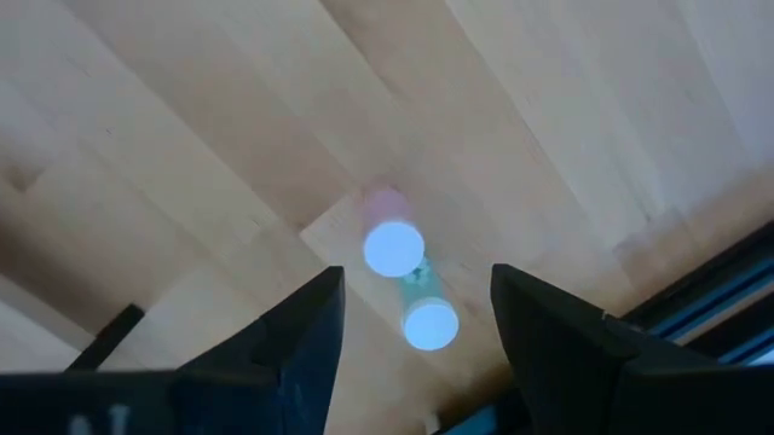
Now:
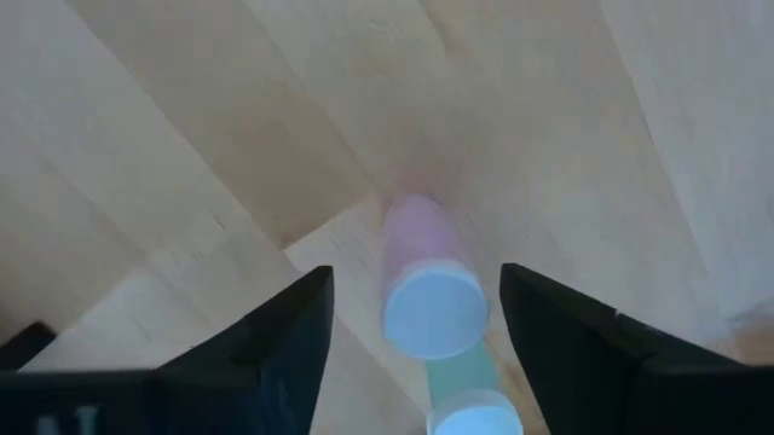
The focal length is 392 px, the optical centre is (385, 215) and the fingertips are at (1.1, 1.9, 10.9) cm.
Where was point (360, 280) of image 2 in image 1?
[353, 249]
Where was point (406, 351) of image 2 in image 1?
[382, 271]
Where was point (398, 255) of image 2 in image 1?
[373, 224]
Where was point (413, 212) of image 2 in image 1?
[381, 195]
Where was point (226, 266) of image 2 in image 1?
[261, 250]
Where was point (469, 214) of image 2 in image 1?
[421, 193]
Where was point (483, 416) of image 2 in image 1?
[436, 312]
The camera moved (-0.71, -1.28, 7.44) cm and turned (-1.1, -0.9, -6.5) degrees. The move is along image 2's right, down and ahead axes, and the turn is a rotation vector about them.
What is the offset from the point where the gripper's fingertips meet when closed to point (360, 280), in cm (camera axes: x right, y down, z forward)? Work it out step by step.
Same point in image 1: (353, 249)
Lens distortion: small
Corrected for the turn = (353, 249) rotated by (1.1, 0.9, 6.5) degrees = (356, 238)
Disparity in y = 238 - 280 = -42 px
Pixels from centre = 238 - 215 = 23 px
Depth = (focal length · move down - pixels from centre · move ahead) / disparity = (392 · (-1.28) - 23 · 7.44) / (-42) = (-501.76 - 171.12) / (-42) = -672.88 / (-42) = 16.0 cm
Right of the camera = (x - centre x) · depth / focal length = (360 - 385) · 16.0 / 392 = -1.0 cm
Down from the camera = (y - centre y) · depth / focal length = (280 - 215) · 16.0 / 392 = 2.7 cm
From the fingertips = (right, down, depth) - fingertips = (-1.0, 2.7, 16.0) - (1.1, 1.9, 10.9) = (-2.1, 0.8, 5.1) cm
If I closed now, would that point be between the fingertips? no
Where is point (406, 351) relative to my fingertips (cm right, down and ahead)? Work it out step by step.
Same point in image 1: (382, 271)
Lens distortion: small
Corrected for the turn = (382, 271) rotated by (1.1, 0.9, 6.5) degrees = (382, 263)
Disparity in y = 263 - 351 = -88 px
Pixels from centre = 263 - 215 = 48 px
Depth = (focal length · move down - pixels from centre · move ahead) / disparity = (392 · (-1.28) - 48 · 7.44) / (-88) = (-501.76 - 357.12) / (-88) = -858.88 / (-88) = 9.8 cm
Right of the camera = (x - centre x) · depth / focal length = (406 - 385) · 9.8 / 392 = 0.5 cm
Down from the camera = (y - centre y) · depth / focal length = (351 - 215) · 9.8 / 392 = 3.4 cm
From the fingertips = (right, down, depth) - fingertips = (0.5, 3.4, 9.8) - (1.1, 1.9, 10.9) = (-0.6, 1.5, -1.1) cm
If I closed now, would that point be between the fingertips? maybe
